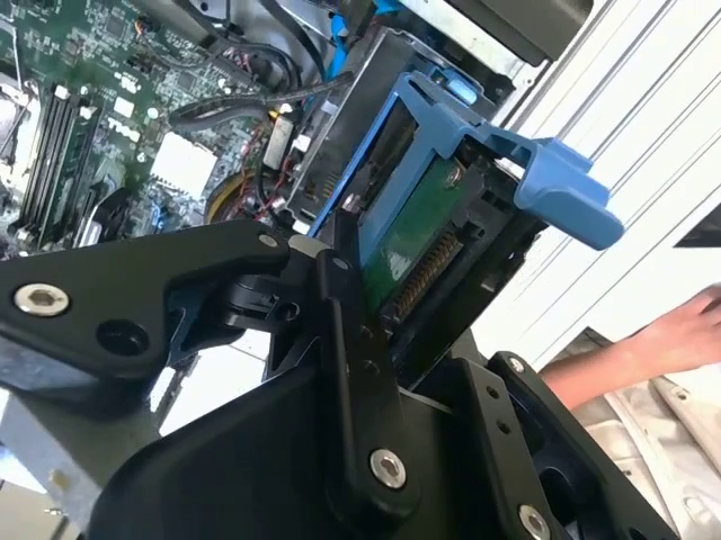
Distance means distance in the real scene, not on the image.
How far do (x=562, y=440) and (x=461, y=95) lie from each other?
0.587 feet

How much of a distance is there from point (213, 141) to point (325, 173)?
17.1 cm

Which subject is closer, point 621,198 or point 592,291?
point 621,198

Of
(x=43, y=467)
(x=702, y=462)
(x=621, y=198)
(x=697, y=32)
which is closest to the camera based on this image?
(x=43, y=467)

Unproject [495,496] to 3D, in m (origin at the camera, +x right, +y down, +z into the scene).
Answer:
(0.022, 0.037, 0.071)

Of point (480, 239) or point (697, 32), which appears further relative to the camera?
point (697, 32)

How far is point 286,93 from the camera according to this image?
0.247 metres

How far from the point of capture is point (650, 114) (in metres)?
0.368

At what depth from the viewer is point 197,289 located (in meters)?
0.091

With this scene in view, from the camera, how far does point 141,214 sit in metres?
0.412

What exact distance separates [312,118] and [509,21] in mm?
142

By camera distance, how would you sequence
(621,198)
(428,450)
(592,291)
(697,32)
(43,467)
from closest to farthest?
(43,467) < (428,450) < (697,32) < (621,198) < (592,291)

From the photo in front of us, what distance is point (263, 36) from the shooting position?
13.75 inches

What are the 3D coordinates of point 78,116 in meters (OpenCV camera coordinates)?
(-0.220, -0.119, 0.347)

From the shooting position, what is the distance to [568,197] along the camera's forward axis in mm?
87

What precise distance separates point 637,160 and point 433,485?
0.411 metres

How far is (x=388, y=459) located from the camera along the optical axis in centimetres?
6.7

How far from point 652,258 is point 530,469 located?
45.2 centimetres

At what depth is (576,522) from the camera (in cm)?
8.9

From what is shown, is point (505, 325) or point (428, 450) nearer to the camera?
point (428, 450)

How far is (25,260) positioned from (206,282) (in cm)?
3.1

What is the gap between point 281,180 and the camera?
0.336m

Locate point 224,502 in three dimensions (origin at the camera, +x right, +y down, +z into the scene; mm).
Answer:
(-17, 30, 57)
